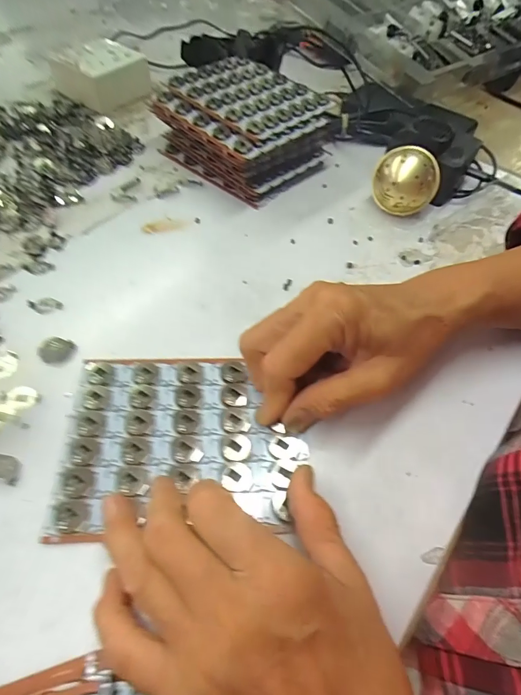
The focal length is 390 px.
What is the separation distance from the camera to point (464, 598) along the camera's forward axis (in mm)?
207

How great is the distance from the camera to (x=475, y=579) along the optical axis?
0.21m

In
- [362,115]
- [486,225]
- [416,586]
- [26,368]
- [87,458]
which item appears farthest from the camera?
[362,115]

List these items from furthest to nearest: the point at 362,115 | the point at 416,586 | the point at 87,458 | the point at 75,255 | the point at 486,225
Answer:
1. the point at 362,115
2. the point at 486,225
3. the point at 75,255
4. the point at 87,458
5. the point at 416,586

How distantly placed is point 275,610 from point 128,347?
7.84 inches

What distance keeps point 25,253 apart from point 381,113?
40.6 centimetres

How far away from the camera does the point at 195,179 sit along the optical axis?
1.331 feet

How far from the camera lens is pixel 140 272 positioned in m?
0.33

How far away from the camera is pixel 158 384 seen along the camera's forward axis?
0.873 ft

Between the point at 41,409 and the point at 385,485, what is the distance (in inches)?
8.83

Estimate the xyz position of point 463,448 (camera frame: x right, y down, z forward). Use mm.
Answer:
(130, 64, 249)

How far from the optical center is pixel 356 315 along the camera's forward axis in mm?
211

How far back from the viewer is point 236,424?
25.1 cm

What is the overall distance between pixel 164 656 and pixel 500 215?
45.8cm

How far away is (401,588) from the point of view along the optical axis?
0.682 feet

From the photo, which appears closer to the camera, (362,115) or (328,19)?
(362,115)

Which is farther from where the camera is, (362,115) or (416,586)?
(362,115)

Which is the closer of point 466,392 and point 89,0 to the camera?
point 466,392

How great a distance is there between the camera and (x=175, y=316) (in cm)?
30.4

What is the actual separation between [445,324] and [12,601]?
27.7 centimetres

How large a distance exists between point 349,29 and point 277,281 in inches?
15.50

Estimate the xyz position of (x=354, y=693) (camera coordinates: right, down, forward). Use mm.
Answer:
(35, 128, 145)

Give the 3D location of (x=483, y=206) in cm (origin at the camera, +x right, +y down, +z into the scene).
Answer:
(23.2, -14.7, 40.6)
